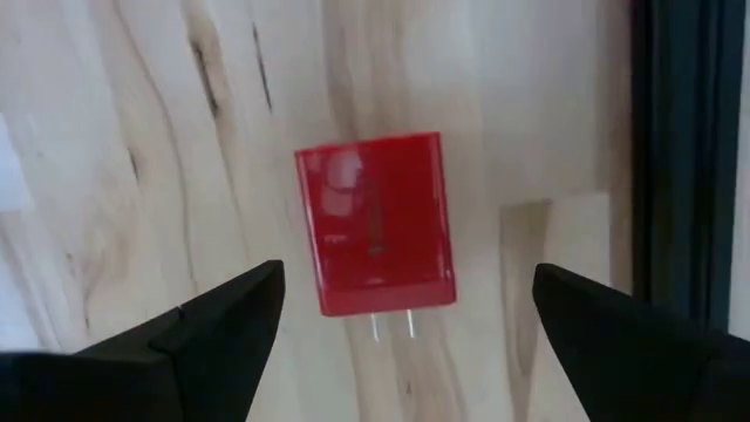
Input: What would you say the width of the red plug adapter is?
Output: 0.042 metres.
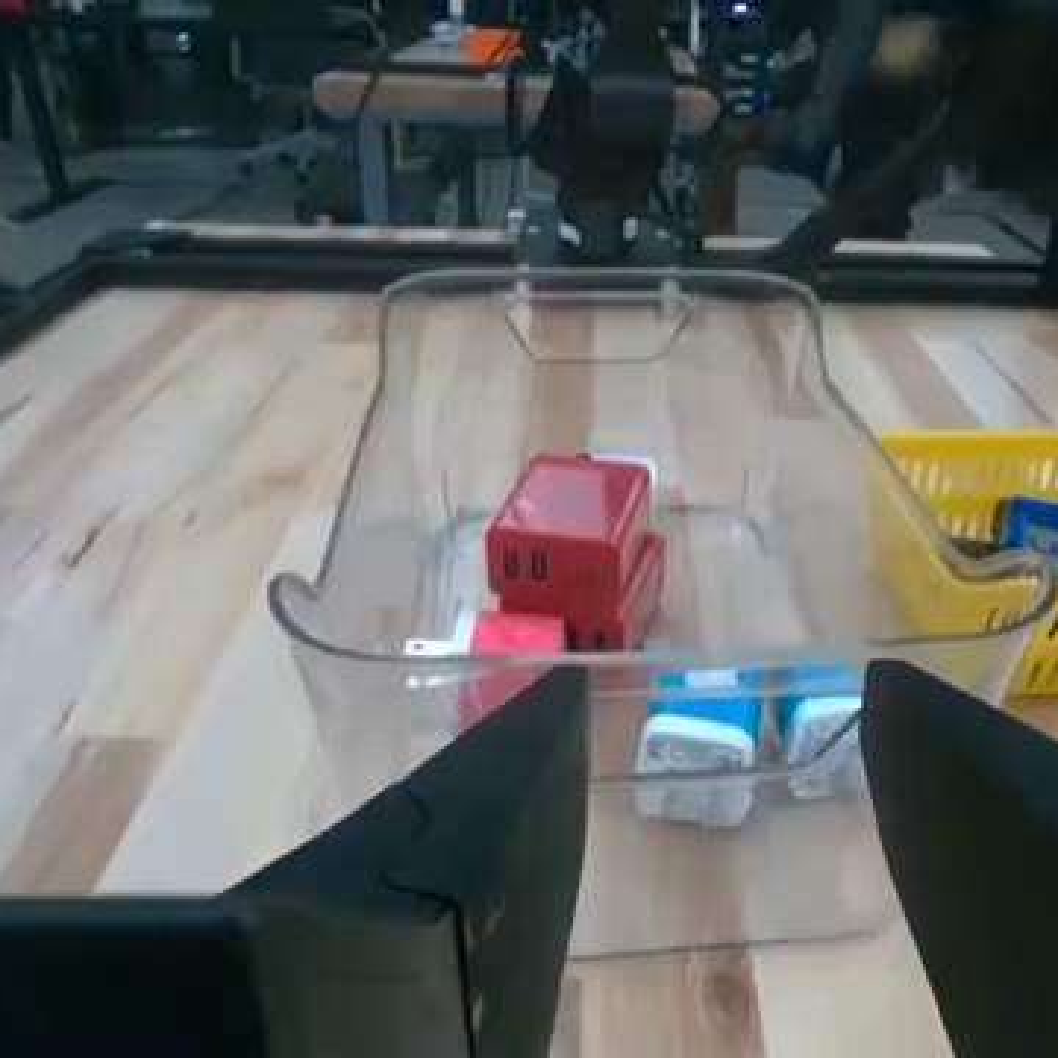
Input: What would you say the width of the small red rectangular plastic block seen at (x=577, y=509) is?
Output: 0.051 metres.
